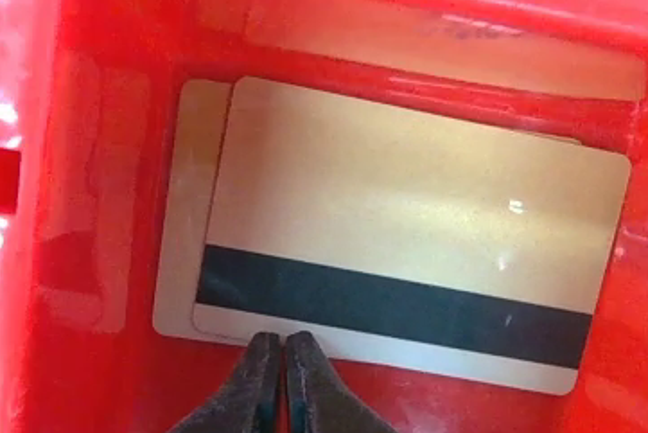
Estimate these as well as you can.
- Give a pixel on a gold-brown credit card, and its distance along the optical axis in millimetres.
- column 420, row 236, 149 mm
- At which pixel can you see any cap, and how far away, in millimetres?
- not in this picture
